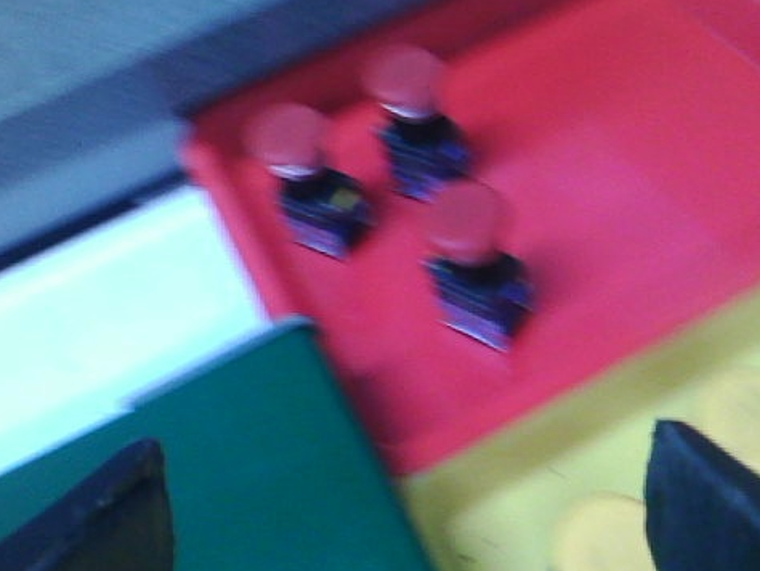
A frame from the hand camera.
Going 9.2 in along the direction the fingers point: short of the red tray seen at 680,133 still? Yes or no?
Yes.
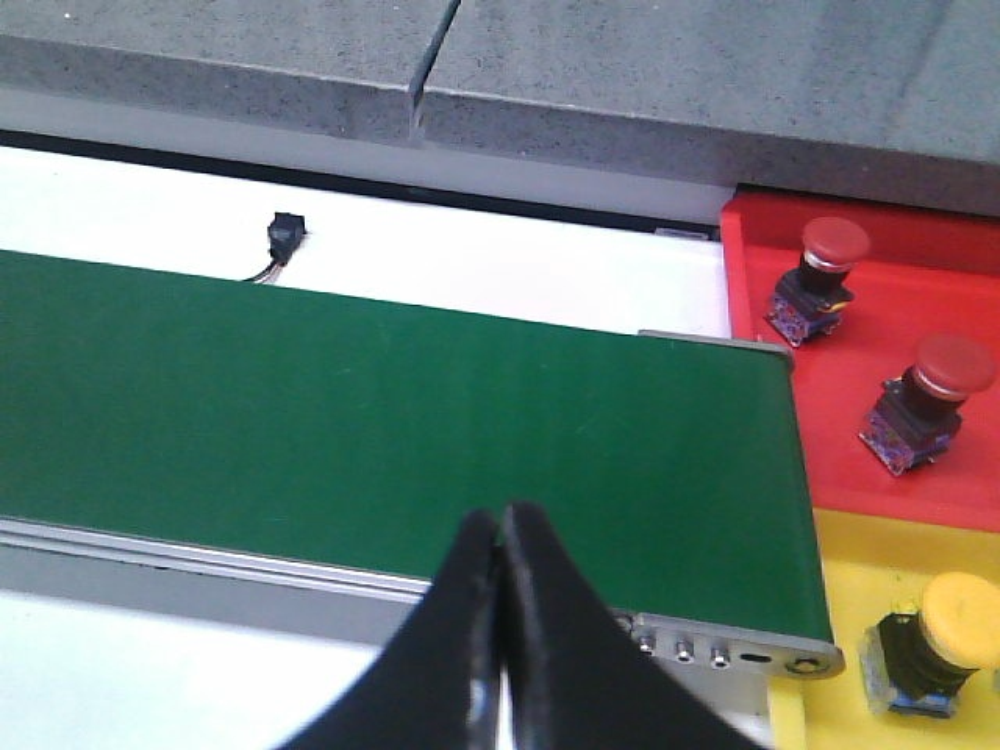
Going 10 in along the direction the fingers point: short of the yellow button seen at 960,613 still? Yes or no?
No.
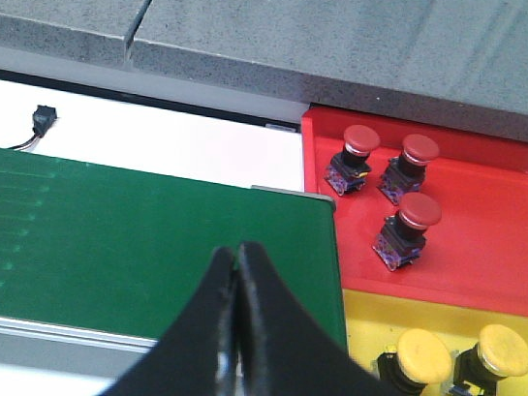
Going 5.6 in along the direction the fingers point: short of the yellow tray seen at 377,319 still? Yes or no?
Yes.
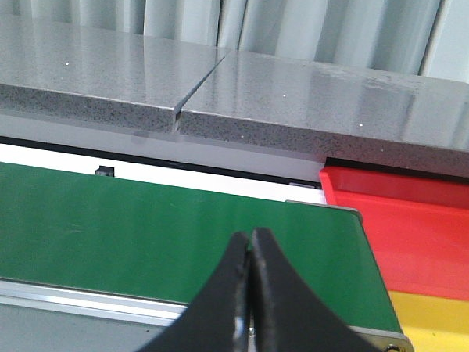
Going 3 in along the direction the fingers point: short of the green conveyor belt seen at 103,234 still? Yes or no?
Yes.
